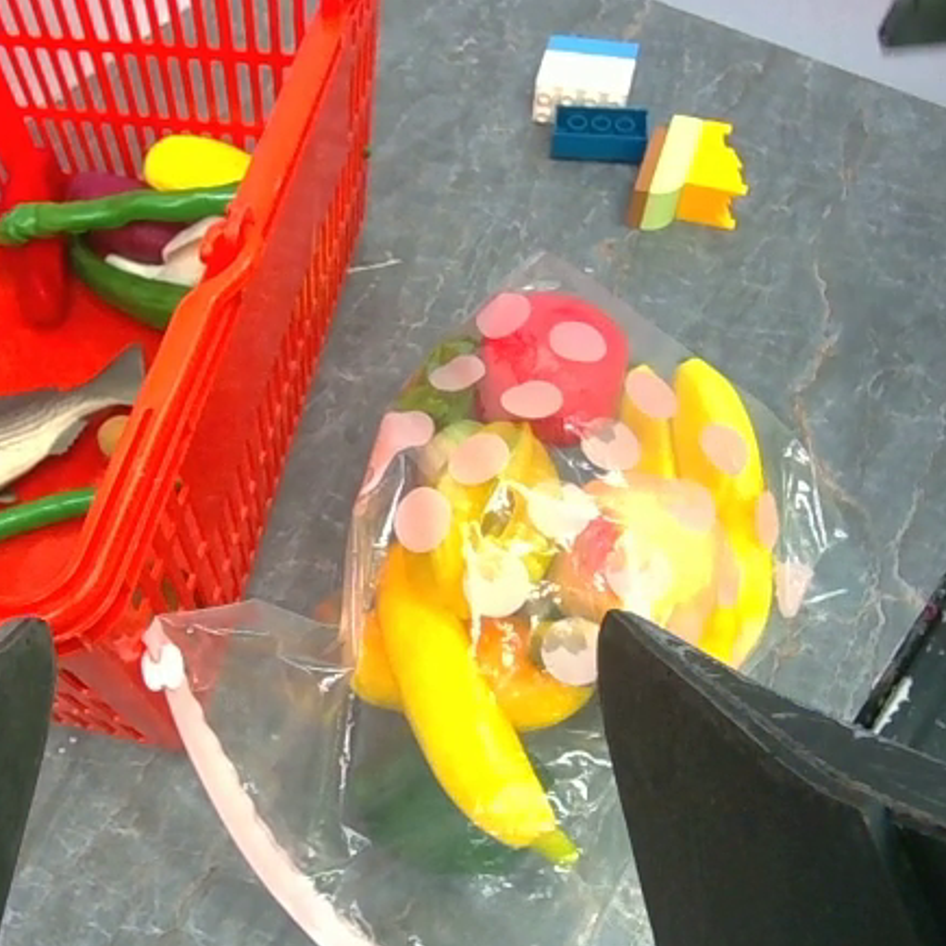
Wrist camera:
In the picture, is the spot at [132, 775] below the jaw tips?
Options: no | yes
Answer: yes
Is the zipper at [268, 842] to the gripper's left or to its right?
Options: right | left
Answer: left
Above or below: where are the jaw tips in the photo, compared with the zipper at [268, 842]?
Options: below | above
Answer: above
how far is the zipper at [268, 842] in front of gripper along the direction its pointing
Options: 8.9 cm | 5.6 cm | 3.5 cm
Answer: 5.6 cm
